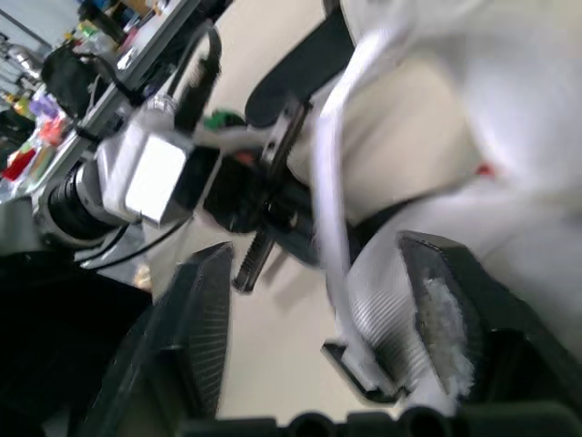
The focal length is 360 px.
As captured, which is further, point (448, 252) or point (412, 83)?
point (412, 83)

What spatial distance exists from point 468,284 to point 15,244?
1.052ft

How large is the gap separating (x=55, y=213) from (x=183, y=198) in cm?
17.5

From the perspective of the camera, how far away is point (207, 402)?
0.236 ft

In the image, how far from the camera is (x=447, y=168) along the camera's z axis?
0.204m

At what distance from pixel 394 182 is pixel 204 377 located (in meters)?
0.182

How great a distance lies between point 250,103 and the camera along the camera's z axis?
1.081 ft

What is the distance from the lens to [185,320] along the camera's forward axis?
6.7 cm

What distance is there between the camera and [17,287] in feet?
0.950

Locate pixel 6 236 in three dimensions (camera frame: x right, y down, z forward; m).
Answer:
(-0.223, 0.013, 0.270)

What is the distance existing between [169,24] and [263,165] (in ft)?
3.599

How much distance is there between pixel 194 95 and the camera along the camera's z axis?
15.3cm

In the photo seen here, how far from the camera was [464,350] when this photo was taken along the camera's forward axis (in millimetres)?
70

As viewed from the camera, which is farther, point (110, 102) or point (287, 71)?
point (110, 102)

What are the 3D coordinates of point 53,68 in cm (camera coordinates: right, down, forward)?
(-77.6, -48.7, 111.9)

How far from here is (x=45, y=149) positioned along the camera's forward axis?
45.34 inches

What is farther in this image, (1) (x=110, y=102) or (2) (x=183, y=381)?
(1) (x=110, y=102)
